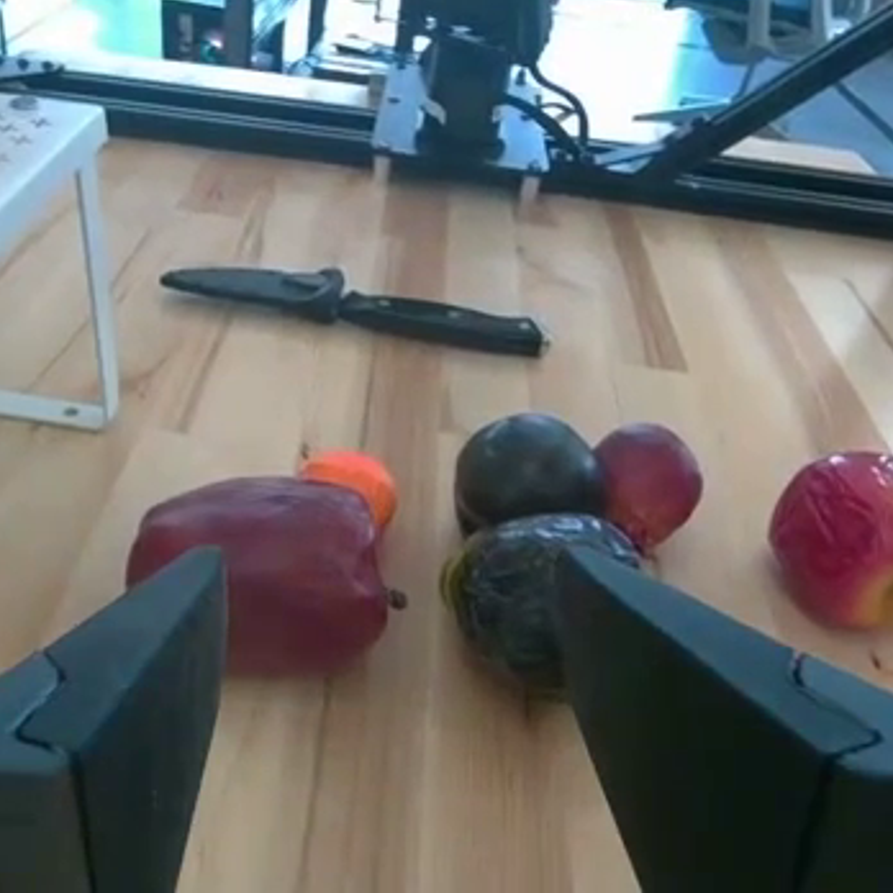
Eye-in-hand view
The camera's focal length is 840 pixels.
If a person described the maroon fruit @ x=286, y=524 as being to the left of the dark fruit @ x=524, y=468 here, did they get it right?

yes

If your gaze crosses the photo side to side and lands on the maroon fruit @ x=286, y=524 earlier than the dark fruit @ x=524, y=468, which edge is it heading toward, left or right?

right

